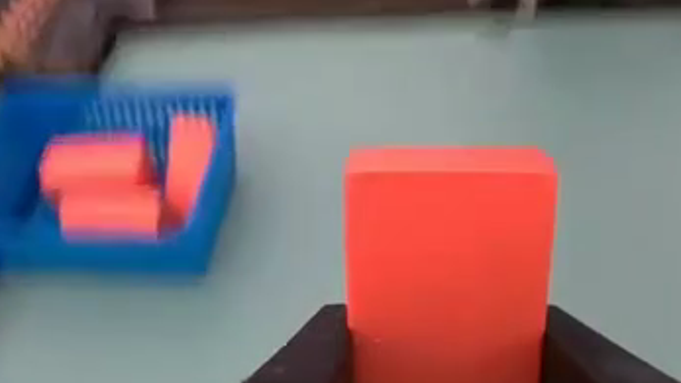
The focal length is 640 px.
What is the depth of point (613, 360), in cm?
8.3
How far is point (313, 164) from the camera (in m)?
0.41
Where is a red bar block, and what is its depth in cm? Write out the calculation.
Position in the image: (91, 162)
Edge pixels: (40, 170), (147, 153)
Span in pixels = sqrt((147 - 40)**2 + (170 - 153)**2) = 108 px
Physical span ~ 6.6 cm
Distance from the camera = focal length * physical span / span in pixels = 640 * 6.6 / 108 = 39.1 cm
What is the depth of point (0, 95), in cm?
39.5
